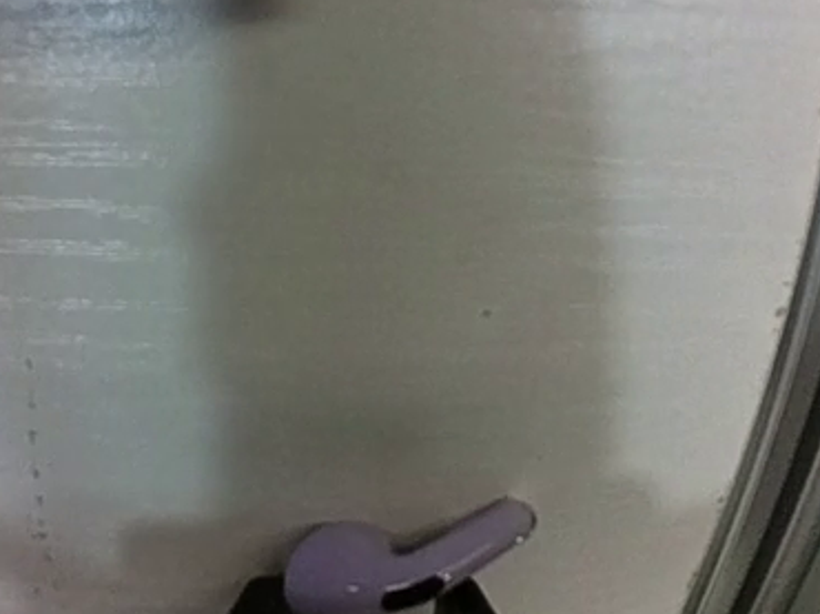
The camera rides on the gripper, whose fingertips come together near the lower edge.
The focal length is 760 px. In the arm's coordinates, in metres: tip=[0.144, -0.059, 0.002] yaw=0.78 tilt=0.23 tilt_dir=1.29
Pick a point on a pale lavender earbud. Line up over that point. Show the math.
Pale lavender earbud: at (349, 575)
Spot straight below the gripper: (361, 612)
Offset right in the image ≈ -0.002 m
Offset up in the image ≈ 0.011 m
Image right, in the arm's axes = (cos(yaw), sin(yaw)) = (cos(0.78), sin(0.78)) = (0.711, 0.703)
Image up, in the arm's axes = (-sin(yaw), cos(yaw)) = (-0.703, 0.711)
Move = offset right * image right + offset up * image up = -0.002 * (0.711, 0.703) + 0.011 * (-0.703, 0.711) = (-0.009, 0.006) m
New position = tip + move = (0.144, -0.059) + (-0.009, 0.006) = (0.135, -0.053) m
Distance to move = sqrt((-0.009)^2 + 0.006^2) = 0.011 m
Lined up before moving (within 0.02 m)? 0.011 < 0.02, so yes
